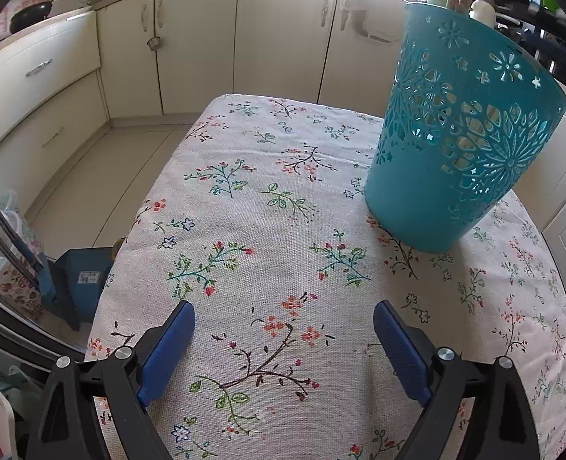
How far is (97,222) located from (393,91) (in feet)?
2.902

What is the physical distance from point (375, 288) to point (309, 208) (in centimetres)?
7.3

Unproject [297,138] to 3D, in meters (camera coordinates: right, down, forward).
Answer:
(0.015, -0.095, 0.236)

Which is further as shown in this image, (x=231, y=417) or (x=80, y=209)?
(x=80, y=209)

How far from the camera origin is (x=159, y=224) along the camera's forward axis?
148 millimetres

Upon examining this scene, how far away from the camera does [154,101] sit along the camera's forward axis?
3.064 feet

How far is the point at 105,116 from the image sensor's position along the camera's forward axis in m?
0.933

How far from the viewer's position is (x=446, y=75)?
0.264 feet

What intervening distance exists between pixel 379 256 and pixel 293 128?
0.168 meters

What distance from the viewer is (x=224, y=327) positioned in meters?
0.114

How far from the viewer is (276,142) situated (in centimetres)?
22.6

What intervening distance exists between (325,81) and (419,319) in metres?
0.989

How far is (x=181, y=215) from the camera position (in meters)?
0.155

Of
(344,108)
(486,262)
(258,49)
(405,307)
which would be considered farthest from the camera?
(344,108)

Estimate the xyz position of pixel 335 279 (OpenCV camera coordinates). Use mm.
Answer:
(32, 30, 141)

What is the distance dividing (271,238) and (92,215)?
2.789 feet

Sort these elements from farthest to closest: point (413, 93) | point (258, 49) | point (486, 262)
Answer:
point (258, 49), point (486, 262), point (413, 93)

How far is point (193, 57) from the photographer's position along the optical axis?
0.775m

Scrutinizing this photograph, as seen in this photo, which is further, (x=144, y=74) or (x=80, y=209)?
(x=144, y=74)

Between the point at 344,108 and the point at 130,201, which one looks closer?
the point at 130,201

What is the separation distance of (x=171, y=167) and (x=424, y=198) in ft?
0.641

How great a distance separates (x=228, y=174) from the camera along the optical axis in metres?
0.188

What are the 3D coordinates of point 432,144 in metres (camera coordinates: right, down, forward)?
(0.084, -0.049, 0.110)
